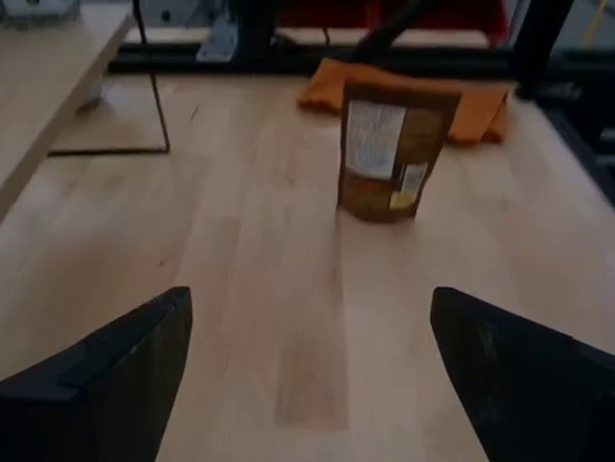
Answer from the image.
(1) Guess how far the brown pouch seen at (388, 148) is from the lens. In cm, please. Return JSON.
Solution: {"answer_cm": 32.0}
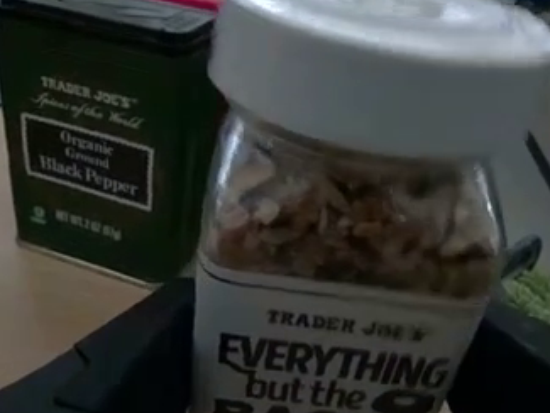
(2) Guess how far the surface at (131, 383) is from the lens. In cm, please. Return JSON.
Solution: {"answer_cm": 6.7}
